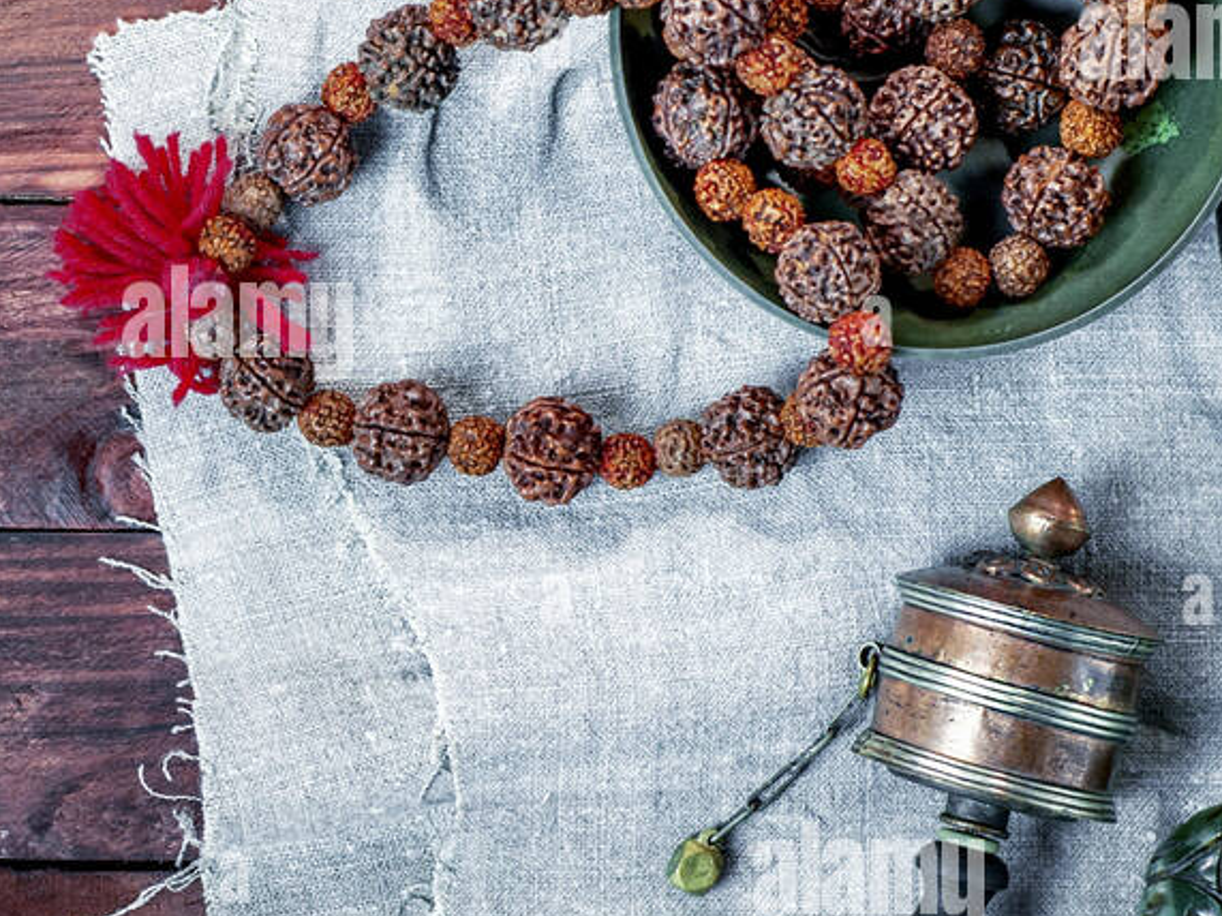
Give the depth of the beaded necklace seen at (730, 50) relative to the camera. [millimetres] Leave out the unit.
505
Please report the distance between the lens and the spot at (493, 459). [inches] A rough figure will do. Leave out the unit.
21
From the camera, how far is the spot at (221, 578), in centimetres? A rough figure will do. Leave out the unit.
54
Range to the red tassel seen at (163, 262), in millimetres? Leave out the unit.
523
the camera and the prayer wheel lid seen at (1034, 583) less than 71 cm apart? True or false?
True.
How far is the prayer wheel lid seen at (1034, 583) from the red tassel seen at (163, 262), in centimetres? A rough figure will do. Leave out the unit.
19
